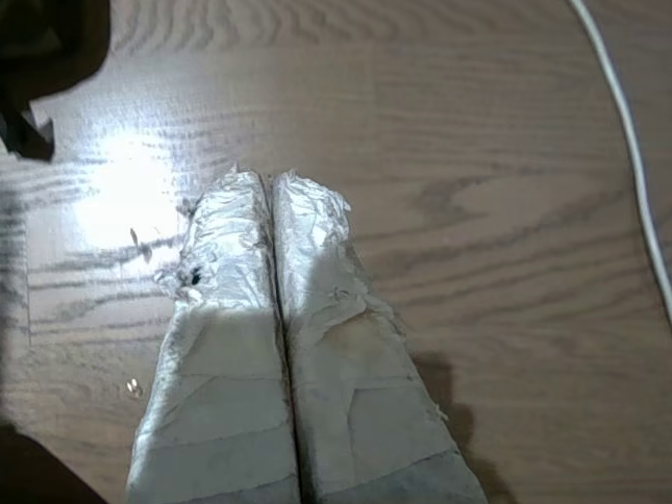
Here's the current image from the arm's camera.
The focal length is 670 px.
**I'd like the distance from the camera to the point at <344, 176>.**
618 mm

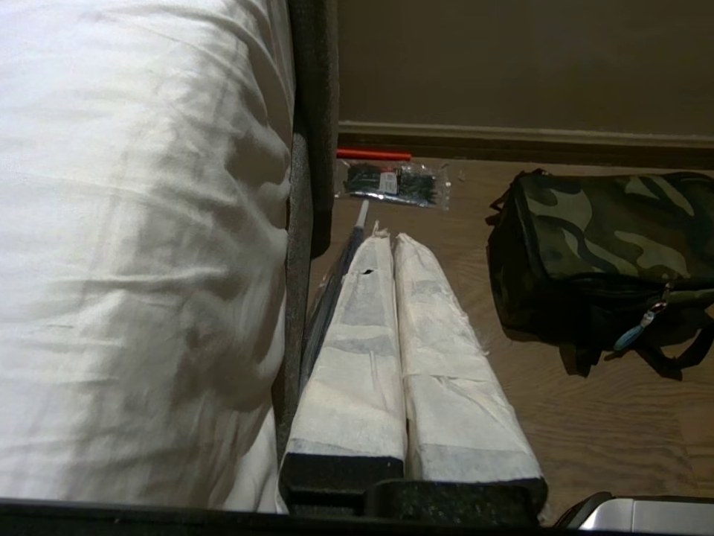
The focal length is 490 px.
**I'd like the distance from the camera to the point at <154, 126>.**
237 mm

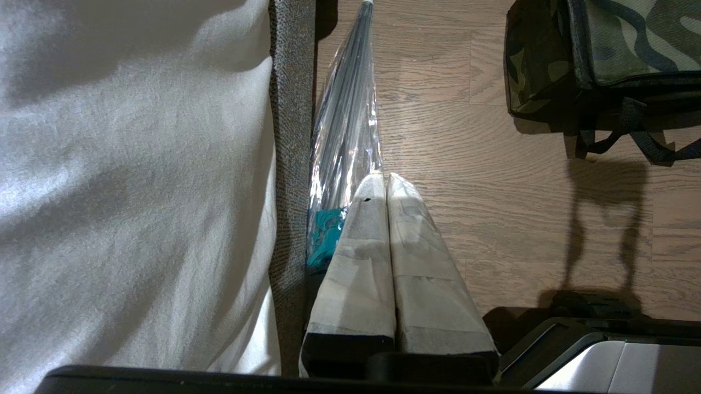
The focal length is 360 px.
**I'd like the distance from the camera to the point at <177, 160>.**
136 mm

